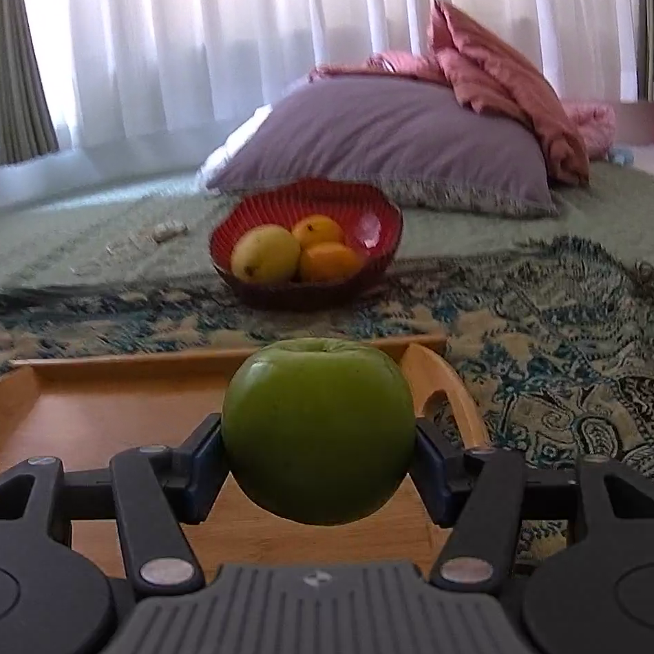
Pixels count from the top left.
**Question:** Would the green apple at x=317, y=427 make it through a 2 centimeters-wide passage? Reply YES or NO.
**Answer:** NO

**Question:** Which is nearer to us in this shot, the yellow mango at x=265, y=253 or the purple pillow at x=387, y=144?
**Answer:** the yellow mango

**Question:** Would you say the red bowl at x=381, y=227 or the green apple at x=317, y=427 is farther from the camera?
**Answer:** the red bowl

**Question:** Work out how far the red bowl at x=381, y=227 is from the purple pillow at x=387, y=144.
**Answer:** 0.375 meters

